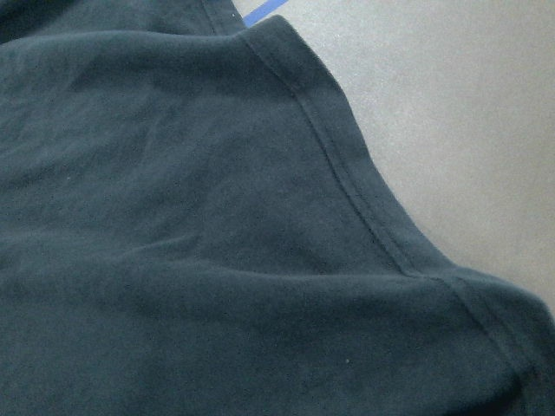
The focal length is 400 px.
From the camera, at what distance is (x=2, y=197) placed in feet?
0.869

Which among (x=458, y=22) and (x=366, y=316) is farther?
(x=458, y=22)

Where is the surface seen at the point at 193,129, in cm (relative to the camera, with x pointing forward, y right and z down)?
(23.1, -4.9, -4.5)

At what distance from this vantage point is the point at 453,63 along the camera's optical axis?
210mm

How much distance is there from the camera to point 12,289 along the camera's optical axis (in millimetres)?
236

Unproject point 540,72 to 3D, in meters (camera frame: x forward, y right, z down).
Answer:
(0.195, 0.128, -0.066)

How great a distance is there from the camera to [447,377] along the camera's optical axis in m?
0.150

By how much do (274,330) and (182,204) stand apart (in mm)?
86

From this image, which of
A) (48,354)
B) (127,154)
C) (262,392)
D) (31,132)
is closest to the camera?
(262,392)

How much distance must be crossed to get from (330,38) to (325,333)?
0.169m

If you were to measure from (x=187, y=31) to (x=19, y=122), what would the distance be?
5.51 inches

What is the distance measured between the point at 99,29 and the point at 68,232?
0.507 feet

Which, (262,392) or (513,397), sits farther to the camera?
(262,392)

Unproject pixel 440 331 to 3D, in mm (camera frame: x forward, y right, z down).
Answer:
(157, 64, 49)

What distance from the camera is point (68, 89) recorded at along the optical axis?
0.909 ft

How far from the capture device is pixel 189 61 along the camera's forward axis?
0.777 ft

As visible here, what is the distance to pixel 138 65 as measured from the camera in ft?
0.832

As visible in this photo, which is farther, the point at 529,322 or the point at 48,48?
the point at 48,48

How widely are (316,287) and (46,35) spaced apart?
30.4cm

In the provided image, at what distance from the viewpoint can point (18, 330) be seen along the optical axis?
0.227 meters

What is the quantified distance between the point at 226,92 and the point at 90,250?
11.8 centimetres

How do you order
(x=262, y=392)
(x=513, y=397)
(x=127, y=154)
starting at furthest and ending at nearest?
(x=127, y=154) > (x=262, y=392) > (x=513, y=397)

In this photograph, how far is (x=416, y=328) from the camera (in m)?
0.160
